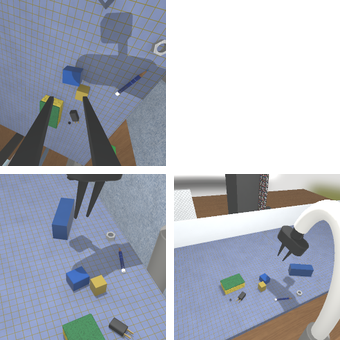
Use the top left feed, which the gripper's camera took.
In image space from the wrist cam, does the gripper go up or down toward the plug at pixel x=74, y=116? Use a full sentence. In image space, the end effector points at the plug at pixel x=74, y=116 after moving down.
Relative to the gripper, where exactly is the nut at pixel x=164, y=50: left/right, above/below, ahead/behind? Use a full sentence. The TCP reaches the nut at pixel x=164, y=50 after a tool-frame translation of 0.185 metres to the right, 0.030 metres up and 0.111 metres forward.
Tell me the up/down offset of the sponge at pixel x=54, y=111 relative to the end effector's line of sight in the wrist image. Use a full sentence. Relative to where the jaws point in the wrist view, the sponge at pixel x=54, y=111 is 0.170 metres down.
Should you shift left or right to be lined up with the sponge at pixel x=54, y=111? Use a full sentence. Horizontally, the sponge at pixel x=54, y=111 is offset from the gripper to the left.
